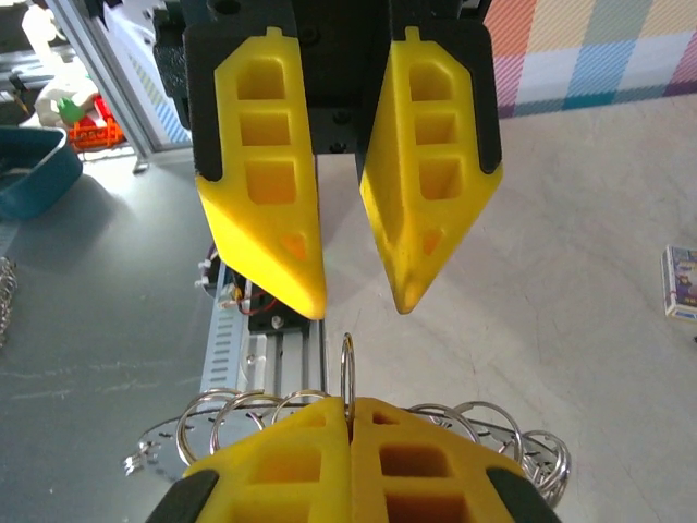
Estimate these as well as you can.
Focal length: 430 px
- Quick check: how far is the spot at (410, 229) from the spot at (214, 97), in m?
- 0.052m.
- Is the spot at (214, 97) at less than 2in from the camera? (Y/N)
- N.
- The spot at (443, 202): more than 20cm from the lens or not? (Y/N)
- N.
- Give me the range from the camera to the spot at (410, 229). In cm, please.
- 9.8cm.
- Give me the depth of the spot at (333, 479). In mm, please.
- 61mm.
